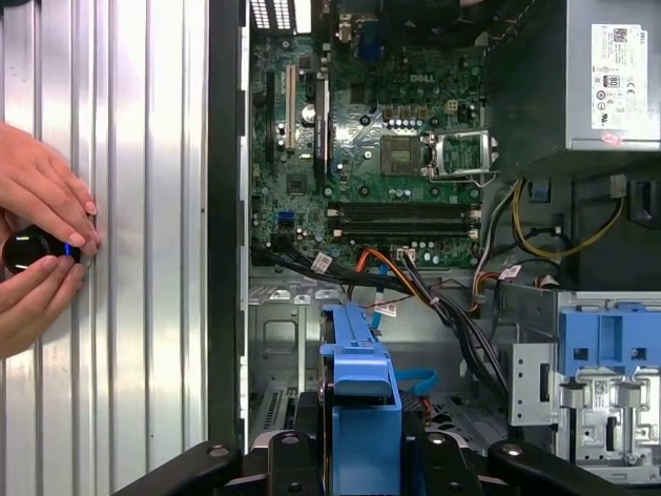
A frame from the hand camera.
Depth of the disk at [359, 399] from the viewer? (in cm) 12.8
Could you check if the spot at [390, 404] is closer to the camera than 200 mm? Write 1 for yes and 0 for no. 1
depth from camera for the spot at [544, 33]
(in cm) 33.7
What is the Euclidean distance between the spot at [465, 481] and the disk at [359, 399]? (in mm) 43
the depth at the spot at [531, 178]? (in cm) 43.5
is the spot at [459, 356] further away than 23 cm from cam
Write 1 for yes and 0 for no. 1
